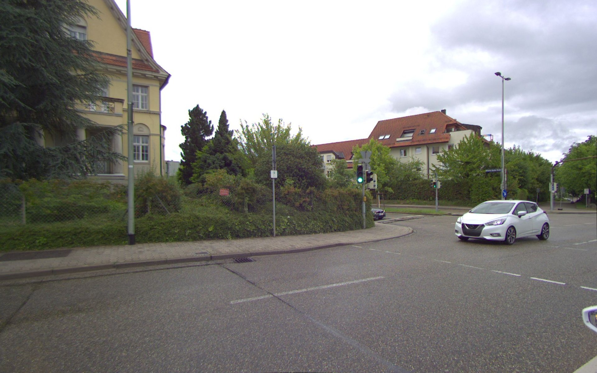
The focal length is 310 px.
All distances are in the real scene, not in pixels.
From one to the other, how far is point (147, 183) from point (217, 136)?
37.1 feet

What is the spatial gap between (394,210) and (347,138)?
3527 centimetres

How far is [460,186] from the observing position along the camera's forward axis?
36.7m

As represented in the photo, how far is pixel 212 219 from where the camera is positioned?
952 cm

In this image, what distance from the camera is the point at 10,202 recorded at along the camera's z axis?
8.90 metres

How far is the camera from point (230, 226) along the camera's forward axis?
9.73 m

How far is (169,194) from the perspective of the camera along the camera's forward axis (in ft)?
31.7

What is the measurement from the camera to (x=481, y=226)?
34.8 ft

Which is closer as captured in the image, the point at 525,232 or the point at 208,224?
the point at 208,224

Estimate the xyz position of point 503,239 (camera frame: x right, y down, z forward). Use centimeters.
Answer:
(703, 168, 1063)

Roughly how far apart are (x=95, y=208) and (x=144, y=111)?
1294 cm

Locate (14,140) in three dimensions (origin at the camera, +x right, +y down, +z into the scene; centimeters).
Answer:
(-936, -153, 1001)

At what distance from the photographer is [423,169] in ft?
154

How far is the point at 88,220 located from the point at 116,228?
3.90ft

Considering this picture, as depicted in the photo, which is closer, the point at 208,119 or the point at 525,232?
the point at 525,232

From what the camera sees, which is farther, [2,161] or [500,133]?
[500,133]

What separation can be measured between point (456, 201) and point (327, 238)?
31.9m

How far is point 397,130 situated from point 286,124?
127ft

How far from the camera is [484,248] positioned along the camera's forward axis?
347 inches

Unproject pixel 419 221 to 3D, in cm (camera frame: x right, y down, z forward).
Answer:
(759, 200, 1962)

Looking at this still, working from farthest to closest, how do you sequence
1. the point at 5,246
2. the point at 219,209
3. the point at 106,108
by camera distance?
1. the point at 106,108
2. the point at 219,209
3. the point at 5,246

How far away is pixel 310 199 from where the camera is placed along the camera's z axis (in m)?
13.1

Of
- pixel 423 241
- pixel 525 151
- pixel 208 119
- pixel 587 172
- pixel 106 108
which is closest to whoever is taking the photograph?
pixel 423 241
